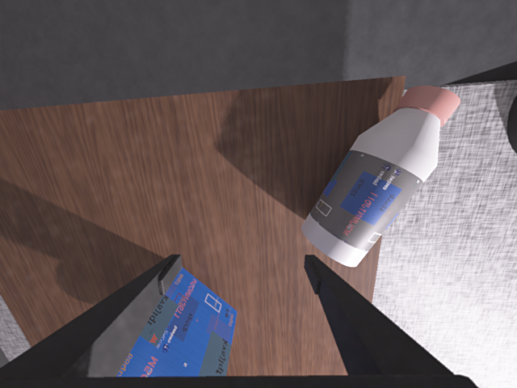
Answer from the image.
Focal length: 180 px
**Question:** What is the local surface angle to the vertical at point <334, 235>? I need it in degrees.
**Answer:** 59

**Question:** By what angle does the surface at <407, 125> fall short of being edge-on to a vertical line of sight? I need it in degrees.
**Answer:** 45

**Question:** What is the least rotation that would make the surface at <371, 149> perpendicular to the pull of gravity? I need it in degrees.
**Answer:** 57

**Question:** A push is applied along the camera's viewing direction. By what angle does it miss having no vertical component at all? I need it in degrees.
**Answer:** 73

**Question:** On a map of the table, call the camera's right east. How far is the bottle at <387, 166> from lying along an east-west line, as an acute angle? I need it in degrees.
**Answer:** 64

